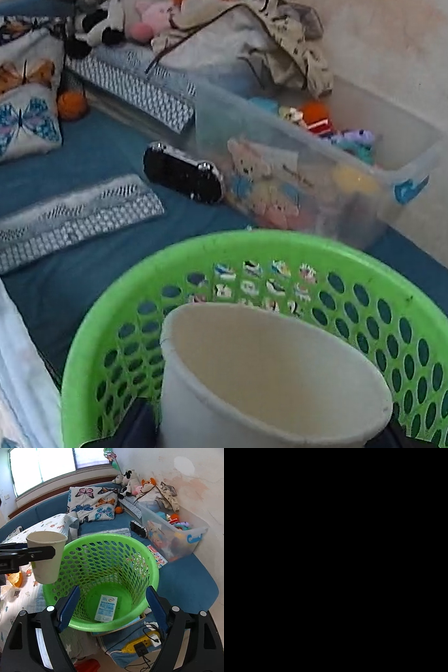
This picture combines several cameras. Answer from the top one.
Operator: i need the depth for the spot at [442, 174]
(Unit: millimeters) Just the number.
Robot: 736
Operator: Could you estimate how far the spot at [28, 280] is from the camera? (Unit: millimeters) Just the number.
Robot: 629
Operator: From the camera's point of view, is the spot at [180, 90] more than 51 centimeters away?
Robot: Yes.
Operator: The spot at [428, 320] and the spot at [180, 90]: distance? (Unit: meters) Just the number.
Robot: 0.746
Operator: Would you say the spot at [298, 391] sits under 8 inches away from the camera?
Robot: Yes.
